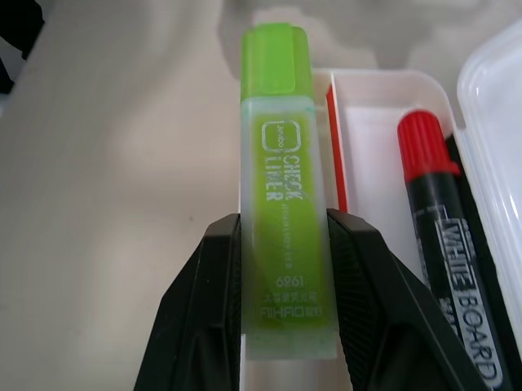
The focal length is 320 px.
the green marker physical width - 23mm
distance camera to the green marker - 80mm
